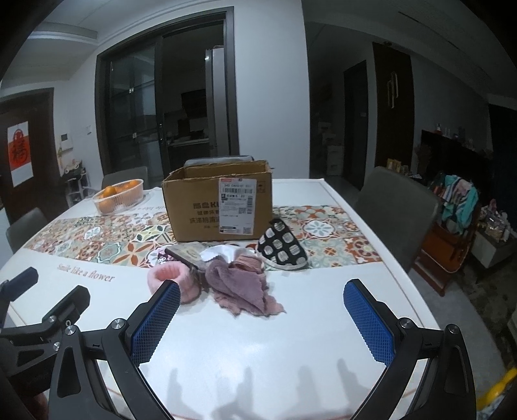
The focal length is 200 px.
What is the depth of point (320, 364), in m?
0.19
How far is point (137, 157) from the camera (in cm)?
168.9
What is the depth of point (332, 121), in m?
3.36
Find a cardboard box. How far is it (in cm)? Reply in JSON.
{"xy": [202, 212], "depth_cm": 40.5}
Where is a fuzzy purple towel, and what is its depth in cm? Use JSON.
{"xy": [237, 289], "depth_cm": 26.8}
